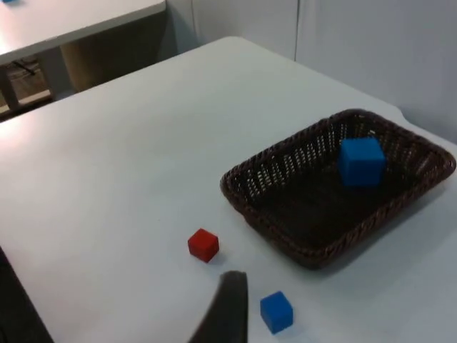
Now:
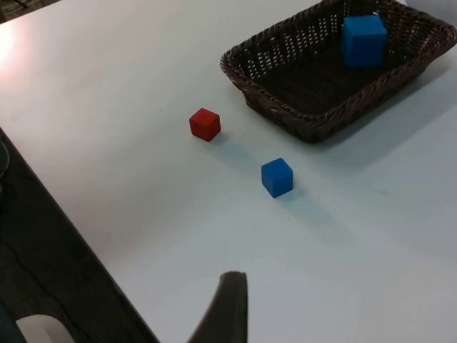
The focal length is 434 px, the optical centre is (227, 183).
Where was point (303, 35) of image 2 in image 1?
[302, 152]
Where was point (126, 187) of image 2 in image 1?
[120, 316]
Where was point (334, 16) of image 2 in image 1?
[332, 133]
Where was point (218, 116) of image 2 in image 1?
[216, 237]
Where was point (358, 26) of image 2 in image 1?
[355, 150]
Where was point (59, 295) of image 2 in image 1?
out of view
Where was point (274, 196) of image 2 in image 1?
[273, 332]
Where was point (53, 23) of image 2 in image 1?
[58, 123]
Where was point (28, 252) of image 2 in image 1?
[16, 332]
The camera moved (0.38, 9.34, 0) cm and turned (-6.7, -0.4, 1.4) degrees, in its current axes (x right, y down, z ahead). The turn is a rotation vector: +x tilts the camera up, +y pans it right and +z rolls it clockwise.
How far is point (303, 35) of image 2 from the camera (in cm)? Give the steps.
Same point in image 1: (302, 152)
Lens distortion: small
Corrected for the turn = (302, 152) rotated by (6.7, 0.4, -1.4) degrees = (305, 98)
Parallax in y = 98 - 35 = 63 px
Pixels from centre = 98 - 183 = -85 px
Depth = (focal length × move down - pixels from centre × move ahead) / parallax = (434 × 9.34 - (-85) × 0) / 63 = (4053.56 - 0) / 63 = 4053.56 / 63 = 64.3 cm
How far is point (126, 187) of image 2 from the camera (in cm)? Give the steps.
Same point in image 1: (120, 316)
Lens distortion: small
Corrected for the turn = (120, 316) rotated by (6.7, 0.4, -1.4) degrees = (129, 264)
Parallax in y = 264 - 187 = 77 px
Pixels from centre = 264 - 183 = 81 px
Depth = (focal length × move down - pixels from centre × move ahead) / parallax = (434 × 9.34 - 81 × 0) / 77 = (4053.56 - 0) / 77 = 4053.56 / 77 = 52.6 cm
